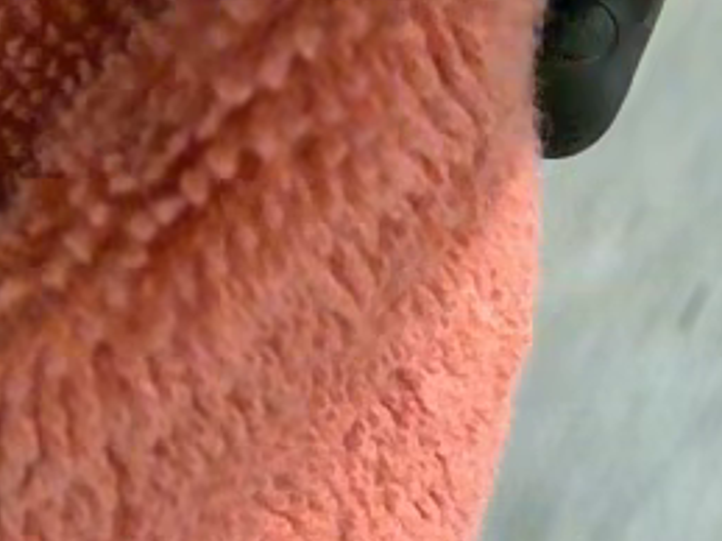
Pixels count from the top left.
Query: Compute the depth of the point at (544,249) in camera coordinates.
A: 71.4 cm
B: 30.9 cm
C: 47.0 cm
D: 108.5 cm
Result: C
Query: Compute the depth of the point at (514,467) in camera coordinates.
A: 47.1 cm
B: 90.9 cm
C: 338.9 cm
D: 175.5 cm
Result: A
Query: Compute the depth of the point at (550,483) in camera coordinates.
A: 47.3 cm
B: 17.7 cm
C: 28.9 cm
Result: A
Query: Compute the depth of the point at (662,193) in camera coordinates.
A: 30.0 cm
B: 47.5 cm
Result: B
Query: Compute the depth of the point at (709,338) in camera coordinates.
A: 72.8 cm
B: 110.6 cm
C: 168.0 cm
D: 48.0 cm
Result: D
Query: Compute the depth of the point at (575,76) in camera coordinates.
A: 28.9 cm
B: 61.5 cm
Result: A
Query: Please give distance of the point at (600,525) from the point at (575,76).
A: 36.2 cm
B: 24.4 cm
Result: B
